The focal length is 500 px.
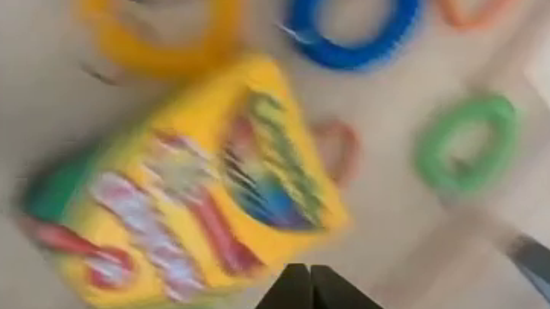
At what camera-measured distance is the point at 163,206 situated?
0.16 m

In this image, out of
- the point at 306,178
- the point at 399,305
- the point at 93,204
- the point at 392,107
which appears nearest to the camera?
the point at 93,204

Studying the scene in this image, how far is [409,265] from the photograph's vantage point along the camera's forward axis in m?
0.25

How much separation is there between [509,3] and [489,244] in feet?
0.41

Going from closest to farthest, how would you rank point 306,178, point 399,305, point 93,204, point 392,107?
point 93,204, point 306,178, point 392,107, point 399,305

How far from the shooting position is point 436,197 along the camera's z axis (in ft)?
0.80

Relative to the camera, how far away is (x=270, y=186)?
0.17 metres

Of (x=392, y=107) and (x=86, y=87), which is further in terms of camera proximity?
(x=392, y=107)

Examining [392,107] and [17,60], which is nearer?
[17,60]

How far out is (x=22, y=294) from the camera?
0.610ft

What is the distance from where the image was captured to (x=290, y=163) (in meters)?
0.17

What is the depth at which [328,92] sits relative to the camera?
0.20 meters

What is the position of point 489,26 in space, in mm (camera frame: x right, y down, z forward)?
(93, -55, 220)

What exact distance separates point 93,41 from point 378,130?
120 millimetres

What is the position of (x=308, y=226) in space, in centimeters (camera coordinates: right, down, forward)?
(1.2, 2.7, 18.2)

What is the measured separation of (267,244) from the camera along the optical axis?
180 millimetres

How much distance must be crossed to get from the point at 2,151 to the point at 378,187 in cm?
15.4

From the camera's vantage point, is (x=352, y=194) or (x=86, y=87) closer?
(x=86, y=87)

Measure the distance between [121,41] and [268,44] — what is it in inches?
2.09

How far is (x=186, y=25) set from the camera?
0.577ft

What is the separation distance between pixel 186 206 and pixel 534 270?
0.643 feet

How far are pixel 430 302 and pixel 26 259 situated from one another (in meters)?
0.20

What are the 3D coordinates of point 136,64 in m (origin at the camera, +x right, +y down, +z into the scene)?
(-0.048, -0.031, 0.174)
